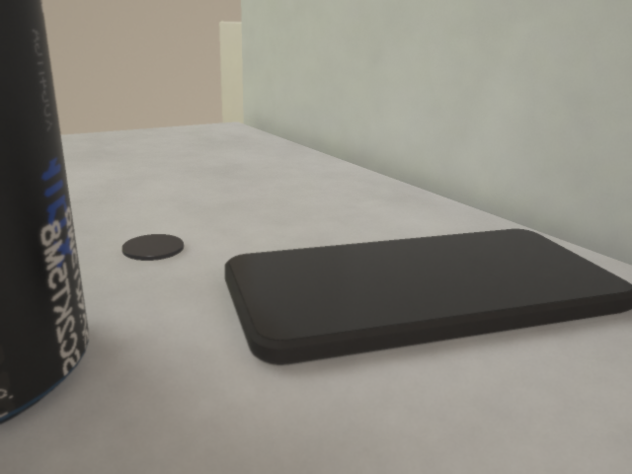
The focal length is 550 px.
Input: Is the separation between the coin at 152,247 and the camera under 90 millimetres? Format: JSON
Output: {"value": false}
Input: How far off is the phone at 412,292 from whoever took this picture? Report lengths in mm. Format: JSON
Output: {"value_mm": 186}
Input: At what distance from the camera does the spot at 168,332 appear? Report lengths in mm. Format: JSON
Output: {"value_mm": 174}
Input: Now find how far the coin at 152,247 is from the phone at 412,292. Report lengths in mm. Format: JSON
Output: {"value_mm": 113}
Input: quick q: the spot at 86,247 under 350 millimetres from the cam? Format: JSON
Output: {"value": true}
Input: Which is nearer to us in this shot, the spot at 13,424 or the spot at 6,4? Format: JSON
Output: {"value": "spot at 6,4"}
